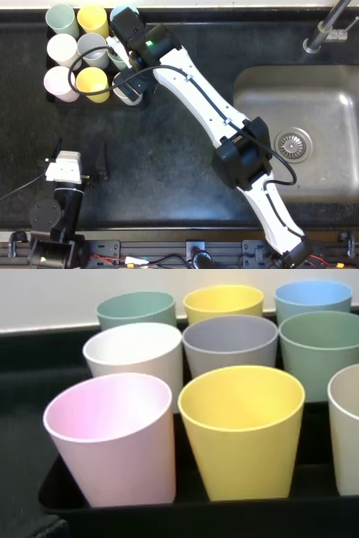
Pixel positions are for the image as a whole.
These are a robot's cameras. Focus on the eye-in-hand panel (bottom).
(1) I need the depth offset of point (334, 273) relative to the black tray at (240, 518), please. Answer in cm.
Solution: Point (334, 273) is 19.1 centimeters farther back.
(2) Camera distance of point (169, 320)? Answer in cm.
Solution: 41.8 centimeters or so.
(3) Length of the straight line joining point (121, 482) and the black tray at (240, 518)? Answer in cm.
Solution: Just about 7.2 centimeters.
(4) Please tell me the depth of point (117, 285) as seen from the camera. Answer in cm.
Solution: 47.5 centimeters, roughly.
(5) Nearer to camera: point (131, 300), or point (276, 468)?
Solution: Point (276, 468).
